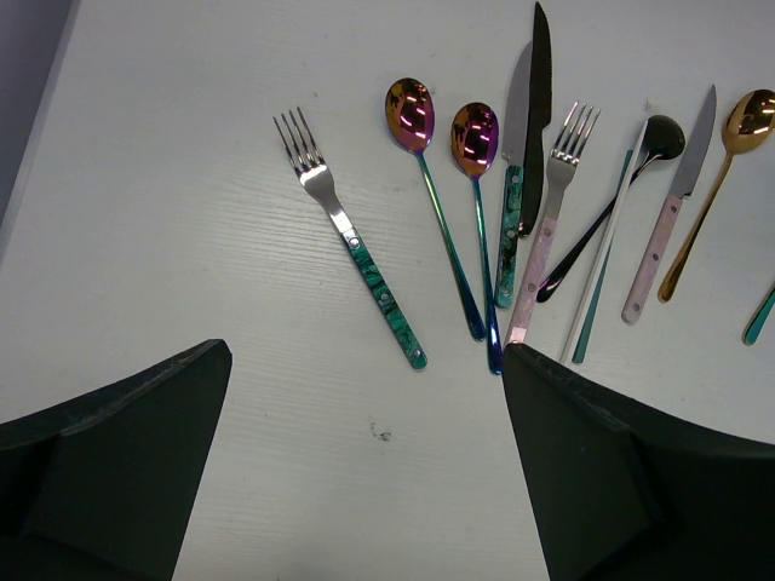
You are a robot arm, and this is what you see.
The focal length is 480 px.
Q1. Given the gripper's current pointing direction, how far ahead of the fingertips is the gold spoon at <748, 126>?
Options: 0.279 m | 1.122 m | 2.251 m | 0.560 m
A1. 0.279 m

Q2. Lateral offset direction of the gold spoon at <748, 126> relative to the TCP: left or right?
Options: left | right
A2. right

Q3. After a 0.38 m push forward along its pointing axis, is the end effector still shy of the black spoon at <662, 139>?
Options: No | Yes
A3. No

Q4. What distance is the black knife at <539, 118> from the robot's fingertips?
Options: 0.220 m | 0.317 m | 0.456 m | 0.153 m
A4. 0.317 m

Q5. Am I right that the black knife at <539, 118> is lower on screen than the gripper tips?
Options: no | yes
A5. no

